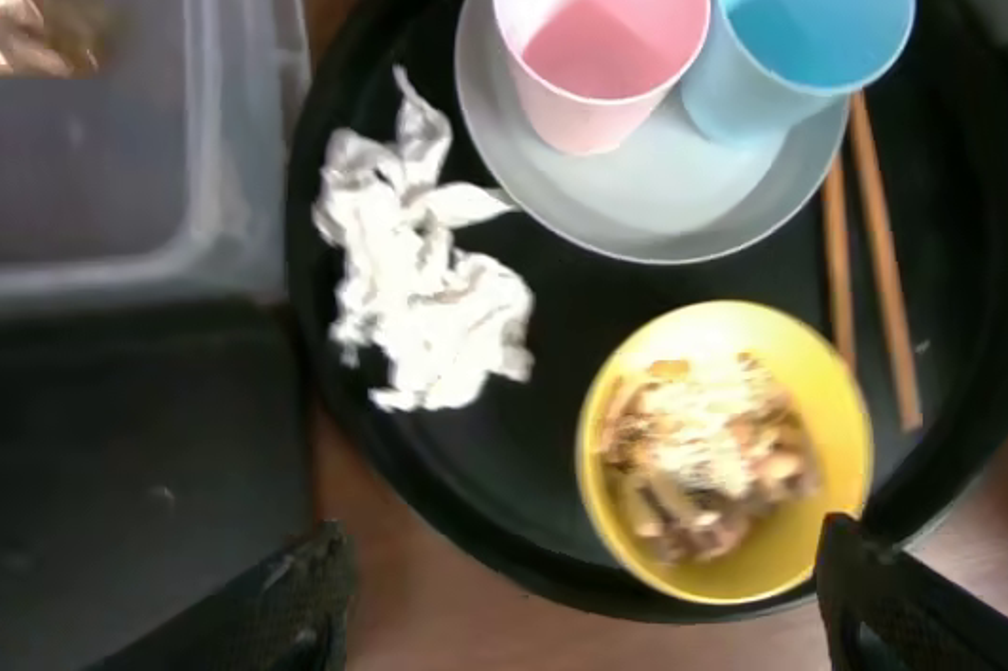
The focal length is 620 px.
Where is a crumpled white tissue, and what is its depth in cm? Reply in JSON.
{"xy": [423, 290], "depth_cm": 26.3}
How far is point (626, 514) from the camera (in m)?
0.26
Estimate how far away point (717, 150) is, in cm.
30.7
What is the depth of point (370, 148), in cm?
26.3
